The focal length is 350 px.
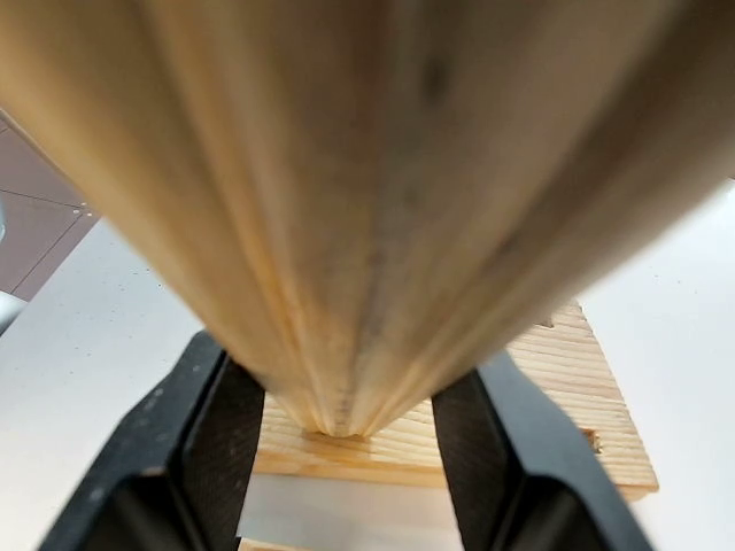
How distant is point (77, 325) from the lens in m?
0.195

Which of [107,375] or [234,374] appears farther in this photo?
[107,375]

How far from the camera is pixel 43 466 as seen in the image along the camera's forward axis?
0.498 ft

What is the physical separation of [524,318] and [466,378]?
18mm

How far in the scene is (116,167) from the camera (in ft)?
0.124

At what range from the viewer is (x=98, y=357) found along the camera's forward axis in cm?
18.6

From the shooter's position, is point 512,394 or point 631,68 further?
point 512,394

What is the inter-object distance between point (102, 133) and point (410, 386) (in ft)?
0.200

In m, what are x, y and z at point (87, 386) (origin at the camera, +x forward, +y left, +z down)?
(0.176, 0.138, 0.046)

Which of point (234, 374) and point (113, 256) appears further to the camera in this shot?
point (113, 256)

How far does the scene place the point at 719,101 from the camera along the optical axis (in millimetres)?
32

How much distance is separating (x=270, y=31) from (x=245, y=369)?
2.37 inches

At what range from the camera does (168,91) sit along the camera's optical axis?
0.107 ft

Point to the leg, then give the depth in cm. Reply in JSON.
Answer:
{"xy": [368, 171], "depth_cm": 3.6}

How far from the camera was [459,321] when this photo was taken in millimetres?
54

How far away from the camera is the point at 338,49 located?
0.029m

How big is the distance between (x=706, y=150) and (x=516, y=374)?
0.142 ft

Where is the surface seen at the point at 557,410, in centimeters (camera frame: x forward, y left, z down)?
(6.0, -3.4, 2.0)
